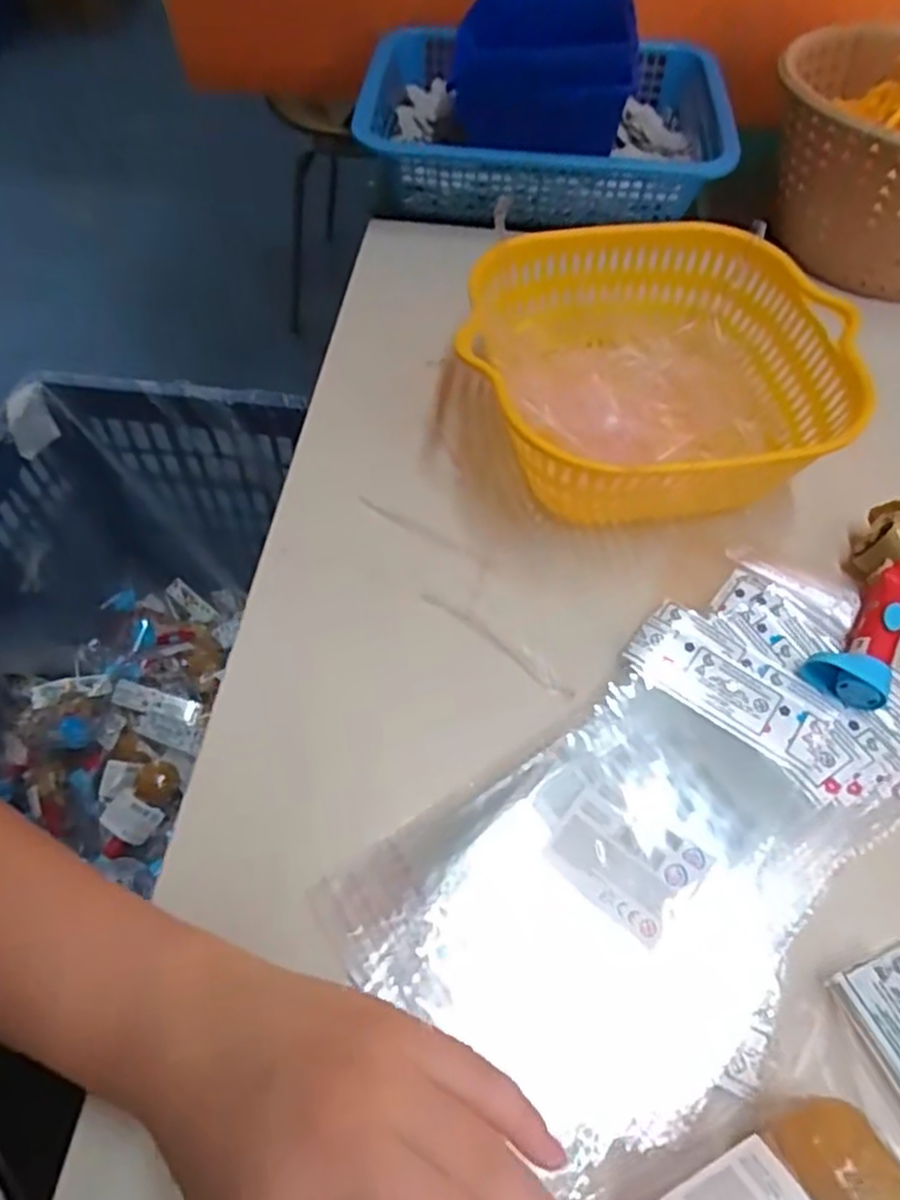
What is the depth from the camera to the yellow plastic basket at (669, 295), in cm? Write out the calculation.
Edge pixels: (455, 357), (862, 357)
Actual size across the view ≈ 23.4 cm
Size in pixels = 862 − 455 = 407 px
Focal length ≈ 730 px
Distance = focal length × actual size ÷ size in pixels = 730 × 23.4 ÷ 407 = 42.0 cm
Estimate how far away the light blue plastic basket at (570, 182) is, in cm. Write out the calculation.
Edge pixels: (353, 119), (740, 144)
Actual size across the view ≈ 31.7 cm
Size in pixels = √((740 − 353)² + (144 − 119)²) = 388 px
Distance = focal length × actual size ÷ size in pixels = 730 × 31.7 ÷ 388 = 59.6 cm
